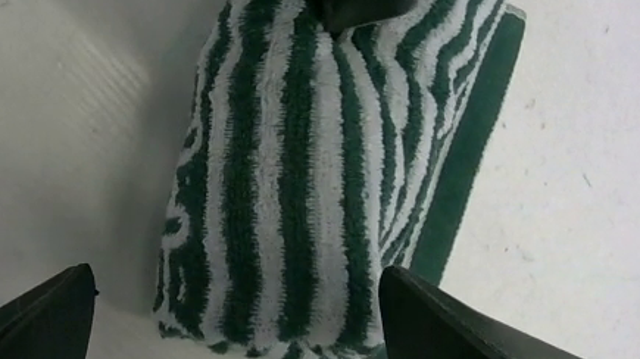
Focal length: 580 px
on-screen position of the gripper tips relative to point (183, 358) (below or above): above
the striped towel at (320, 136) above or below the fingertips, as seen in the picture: above
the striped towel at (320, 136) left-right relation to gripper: right
